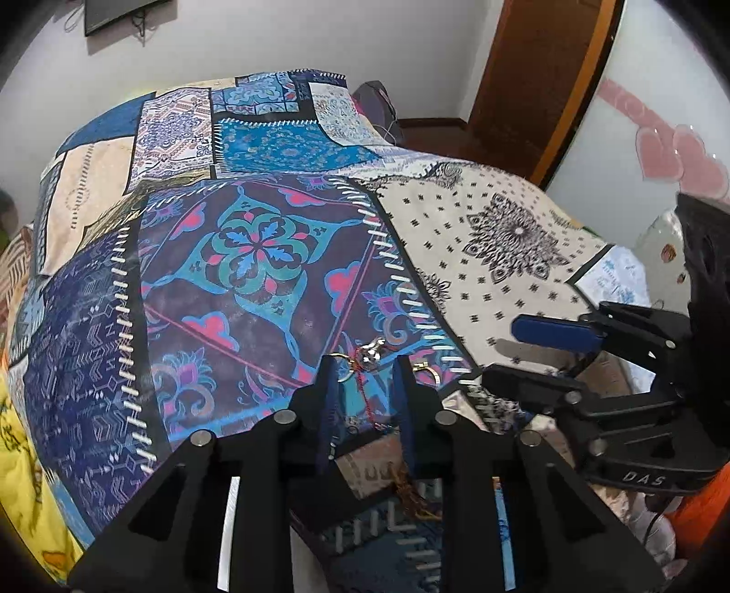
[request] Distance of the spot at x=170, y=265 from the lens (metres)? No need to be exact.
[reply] Approx. 0.16 metres
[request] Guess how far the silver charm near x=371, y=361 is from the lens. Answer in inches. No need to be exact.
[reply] Approx. 7 inches
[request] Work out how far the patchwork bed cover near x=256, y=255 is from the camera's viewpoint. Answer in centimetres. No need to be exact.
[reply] Approx. 18 centimetres
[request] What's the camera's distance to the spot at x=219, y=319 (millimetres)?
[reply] Approx. 158 millimetres
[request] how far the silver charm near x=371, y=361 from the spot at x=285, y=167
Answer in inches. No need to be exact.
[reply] Approx. 13 inches
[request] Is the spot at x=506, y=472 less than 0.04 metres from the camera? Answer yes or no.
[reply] No
